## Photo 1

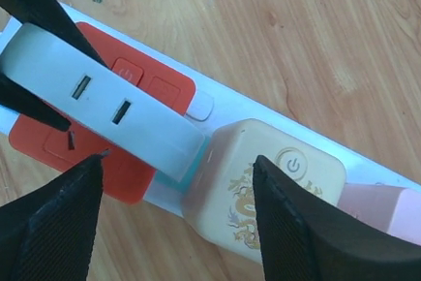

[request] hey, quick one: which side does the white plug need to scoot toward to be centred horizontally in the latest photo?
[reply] right
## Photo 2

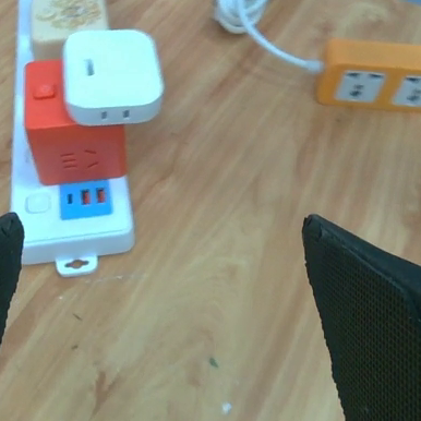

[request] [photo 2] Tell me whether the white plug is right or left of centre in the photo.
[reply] left
